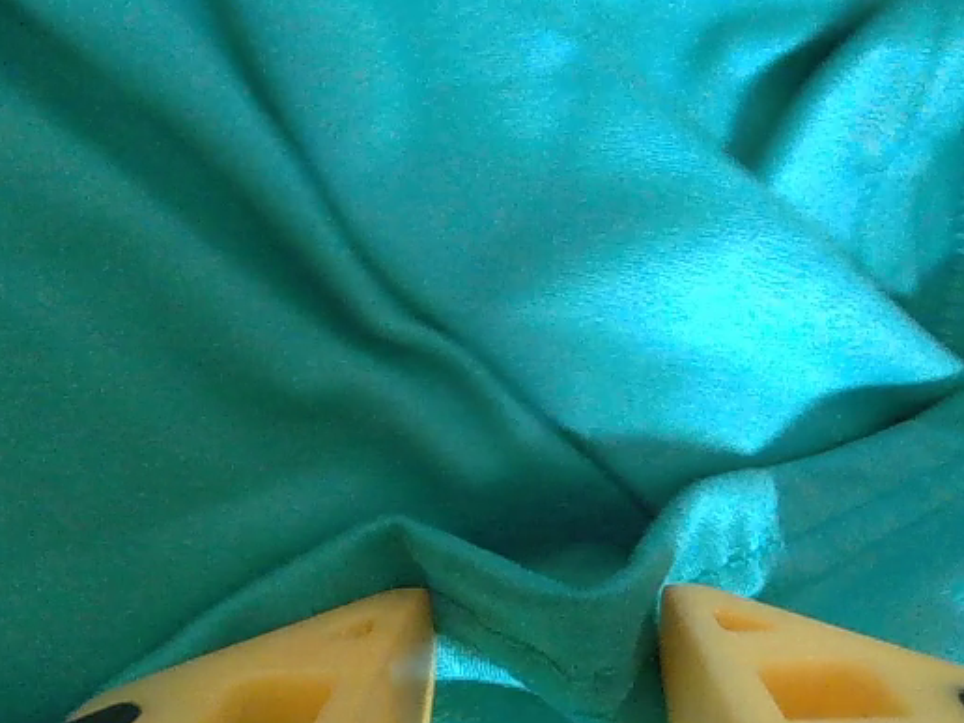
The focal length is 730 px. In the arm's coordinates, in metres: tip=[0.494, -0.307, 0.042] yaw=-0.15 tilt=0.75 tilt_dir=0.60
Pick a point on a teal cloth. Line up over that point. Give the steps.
Teal cloth: pixel (540, 262)
Where the gripper would land: (547, 618)
Error right in the picture ≈ 0.000 m
Error up in the picture ≈ 0.047 m
Picture right, in the arm's axes = (cos(yaw), sin(yaw)) = (cos(-0.15), sin(-0.15)) = (0.989, -0.149)
Picture up, in the arm's axes = (-sin(yaw), cos(yaw)) = (0.149, 0.989)
Move = error right × picture right + error up × picture up = 0.000 × (0.989, -0.149) + 0.047 × (0.149, 0.989) = (0.007, 0.046) m
New position = tip + move = (0.494, -0.307) + (0.007, 0.046) = (0.501, -0.261) m
Length of the move = √(0.007² + 0.046²) = 0.047 m
Already lined up (within 0.02 m)? 0.047 ≥ 0.02, so no
